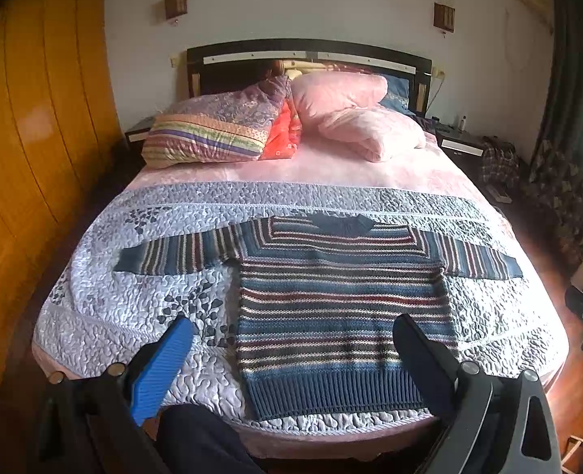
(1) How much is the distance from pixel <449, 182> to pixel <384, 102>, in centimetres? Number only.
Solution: 84.8
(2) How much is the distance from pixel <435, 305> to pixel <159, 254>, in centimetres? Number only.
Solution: 73.5
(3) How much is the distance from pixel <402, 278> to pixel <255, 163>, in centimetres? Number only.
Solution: 75.0
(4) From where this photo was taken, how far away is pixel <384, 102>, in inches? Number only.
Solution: 57.7
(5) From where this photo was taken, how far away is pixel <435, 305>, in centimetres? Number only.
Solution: 50.7
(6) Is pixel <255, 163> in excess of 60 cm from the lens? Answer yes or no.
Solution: yes
